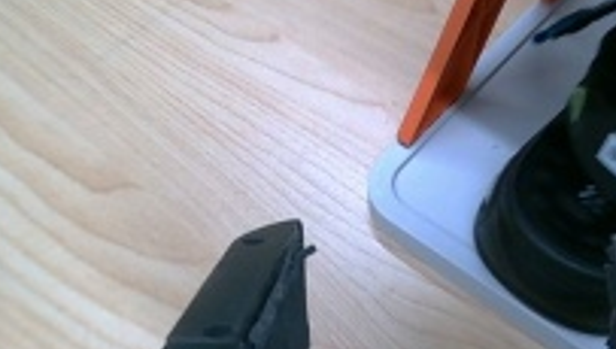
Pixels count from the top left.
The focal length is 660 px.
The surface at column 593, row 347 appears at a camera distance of 0.205 metres.
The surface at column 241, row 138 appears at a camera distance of 0.287 metres.
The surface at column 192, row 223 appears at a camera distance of 0.265 metres.
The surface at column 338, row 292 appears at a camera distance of 0.240 metres.
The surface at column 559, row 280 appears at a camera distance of 0.198 metres.
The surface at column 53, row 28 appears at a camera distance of 0.337 metres.
